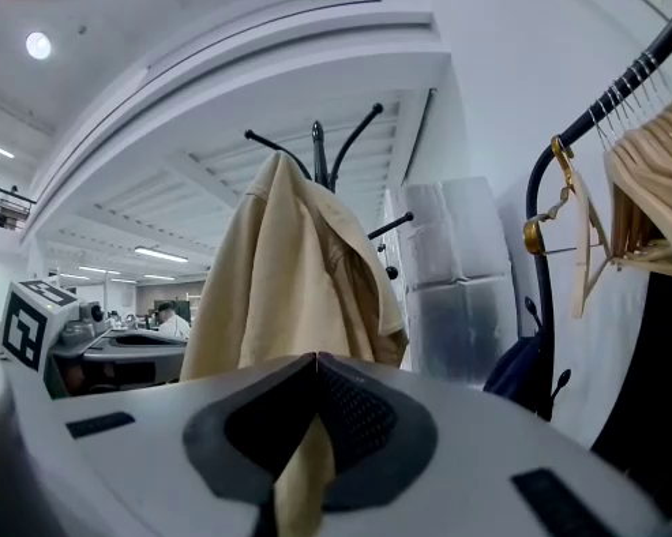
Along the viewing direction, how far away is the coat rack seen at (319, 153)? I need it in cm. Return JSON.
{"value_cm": 42.4}

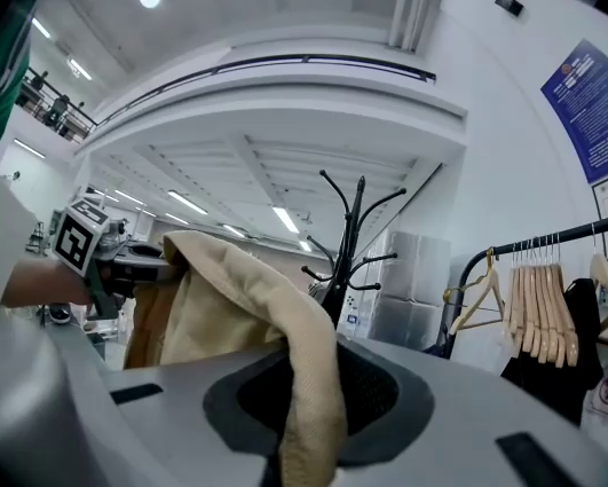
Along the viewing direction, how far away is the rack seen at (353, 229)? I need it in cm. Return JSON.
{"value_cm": 56.3}

